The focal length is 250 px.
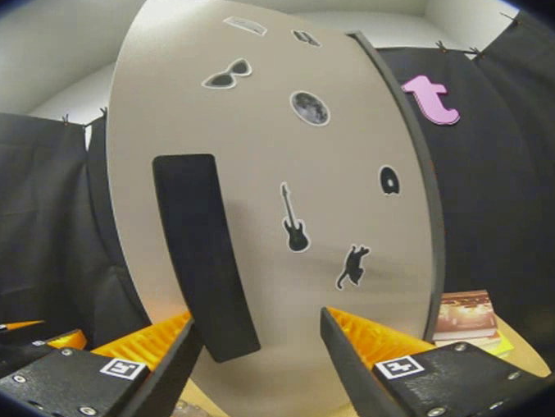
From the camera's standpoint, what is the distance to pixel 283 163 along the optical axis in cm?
17.6

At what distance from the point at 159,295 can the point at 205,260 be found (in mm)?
39

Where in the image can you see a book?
(464,313)

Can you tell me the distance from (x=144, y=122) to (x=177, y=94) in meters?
0.033

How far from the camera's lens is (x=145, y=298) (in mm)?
118

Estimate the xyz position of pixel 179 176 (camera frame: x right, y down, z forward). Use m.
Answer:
(-0.049, -0.019, 0.118)

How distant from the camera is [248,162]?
162mm

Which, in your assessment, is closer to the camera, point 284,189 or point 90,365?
point 90,365

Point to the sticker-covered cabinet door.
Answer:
(268, 222)

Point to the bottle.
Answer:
(197, 416)

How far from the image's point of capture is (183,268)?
0.378 ft

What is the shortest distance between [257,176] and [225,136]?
0.124ft

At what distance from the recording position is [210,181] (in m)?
0.128

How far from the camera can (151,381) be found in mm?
54

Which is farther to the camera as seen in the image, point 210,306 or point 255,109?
point 255,109

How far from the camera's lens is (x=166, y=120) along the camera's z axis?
0.135 meters

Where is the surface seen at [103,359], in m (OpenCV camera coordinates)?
(-0.066, 0.064, 0.057)

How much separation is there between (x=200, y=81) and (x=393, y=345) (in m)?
0.212

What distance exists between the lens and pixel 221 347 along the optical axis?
0.402ft

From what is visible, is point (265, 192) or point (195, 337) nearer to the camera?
point (195, 337)
